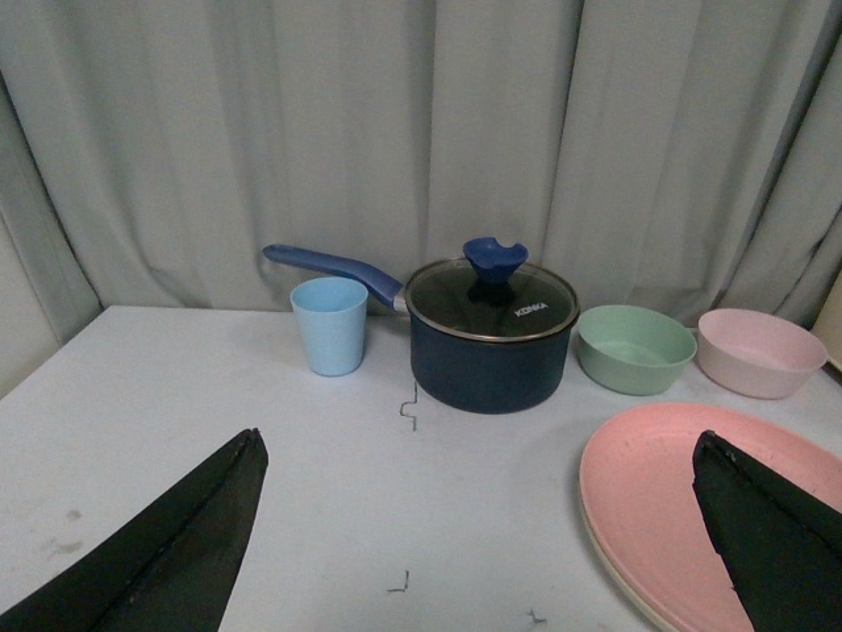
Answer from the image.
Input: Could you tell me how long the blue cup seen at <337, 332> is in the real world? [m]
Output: around 0.104 meters
